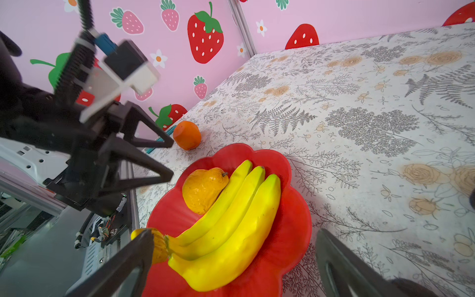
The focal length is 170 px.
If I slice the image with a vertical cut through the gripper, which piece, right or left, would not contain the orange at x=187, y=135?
right
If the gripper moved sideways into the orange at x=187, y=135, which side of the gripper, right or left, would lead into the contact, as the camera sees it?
left
